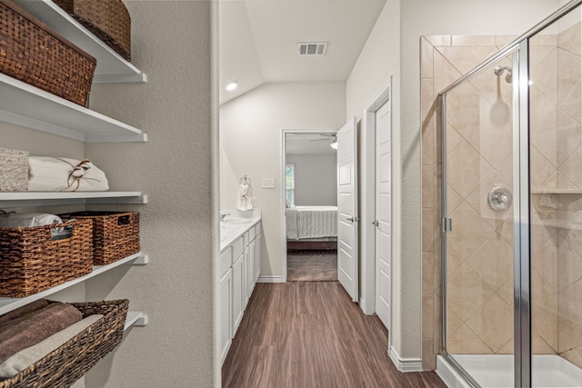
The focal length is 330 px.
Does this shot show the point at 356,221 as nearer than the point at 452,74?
No

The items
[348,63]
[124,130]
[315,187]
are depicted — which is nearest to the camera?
[124,130]

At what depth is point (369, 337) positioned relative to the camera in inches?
106

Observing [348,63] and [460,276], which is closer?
[460,276]

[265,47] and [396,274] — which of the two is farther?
[265,47]

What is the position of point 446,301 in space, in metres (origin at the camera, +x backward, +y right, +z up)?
(-2.10, 0.99, -0.69)

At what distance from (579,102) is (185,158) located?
1699mm

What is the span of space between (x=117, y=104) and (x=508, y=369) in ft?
7.32

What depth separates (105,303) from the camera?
1.18 m

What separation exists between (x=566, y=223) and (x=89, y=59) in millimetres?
2046

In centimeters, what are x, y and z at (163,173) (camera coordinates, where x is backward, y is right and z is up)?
(-146, -57, 9)

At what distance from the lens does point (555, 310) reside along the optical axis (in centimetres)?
147

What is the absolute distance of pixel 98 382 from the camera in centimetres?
148

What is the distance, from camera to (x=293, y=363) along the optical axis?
227 centimetres

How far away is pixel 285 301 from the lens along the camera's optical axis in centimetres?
356

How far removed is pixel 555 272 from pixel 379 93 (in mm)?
1724

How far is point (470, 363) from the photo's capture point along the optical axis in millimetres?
1917

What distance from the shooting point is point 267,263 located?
4305 millimetres

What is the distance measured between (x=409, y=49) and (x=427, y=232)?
1194 mm

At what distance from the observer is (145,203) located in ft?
4.75

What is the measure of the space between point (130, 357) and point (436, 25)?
255cm

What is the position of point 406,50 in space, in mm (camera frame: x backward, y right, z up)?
(-2133, 747, 933)

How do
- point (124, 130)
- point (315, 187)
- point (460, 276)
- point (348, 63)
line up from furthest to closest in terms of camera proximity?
1. point (315, 187)
2. point (348, 63)
3. point (460, 276)
4. point (124, 130)
